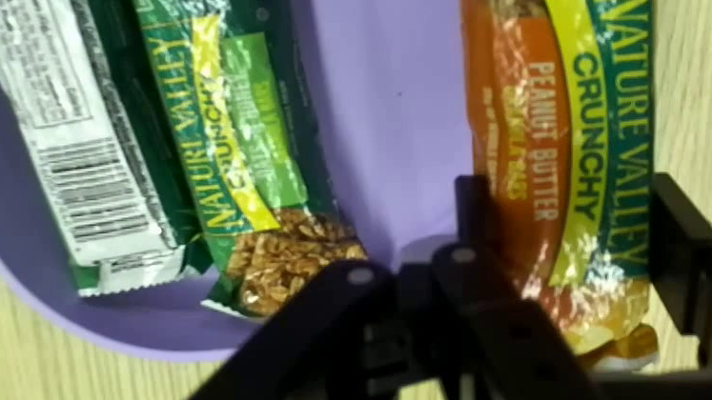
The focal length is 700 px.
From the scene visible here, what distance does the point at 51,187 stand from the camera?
22.3 centimetres

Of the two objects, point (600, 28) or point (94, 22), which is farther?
point (94, 22)

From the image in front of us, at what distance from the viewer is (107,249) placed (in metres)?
0.230

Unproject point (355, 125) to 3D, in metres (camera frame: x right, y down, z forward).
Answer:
(0.000, -0.025, 0.232)

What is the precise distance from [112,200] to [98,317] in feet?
0.149

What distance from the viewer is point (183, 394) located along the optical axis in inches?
11.16

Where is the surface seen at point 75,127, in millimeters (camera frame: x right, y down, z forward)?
(-81, -22, 213)

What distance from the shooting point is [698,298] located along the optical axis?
0.127 meters

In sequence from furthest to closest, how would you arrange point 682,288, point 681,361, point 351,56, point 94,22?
point 681,361
point 351,56
point 94,22
point 682,288

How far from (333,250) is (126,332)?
0.242ft

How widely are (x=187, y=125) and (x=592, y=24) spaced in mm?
124

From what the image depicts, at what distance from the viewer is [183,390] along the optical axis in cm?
28.3

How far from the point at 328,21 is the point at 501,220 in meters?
0.102

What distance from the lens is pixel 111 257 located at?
232 mm

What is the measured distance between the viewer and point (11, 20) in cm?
20.3

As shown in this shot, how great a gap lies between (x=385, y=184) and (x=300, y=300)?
0.126 metres

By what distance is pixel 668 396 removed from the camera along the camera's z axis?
0.290ft

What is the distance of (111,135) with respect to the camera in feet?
0.696

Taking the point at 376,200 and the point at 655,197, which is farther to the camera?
the point at 376,200

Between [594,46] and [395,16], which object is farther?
[395,16]

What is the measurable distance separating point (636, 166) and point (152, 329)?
0.170 metres

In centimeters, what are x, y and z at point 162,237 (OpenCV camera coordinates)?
(-5.9, 1.1, 22.7)

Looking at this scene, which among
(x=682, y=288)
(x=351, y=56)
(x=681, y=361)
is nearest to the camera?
(x=682, y=288)
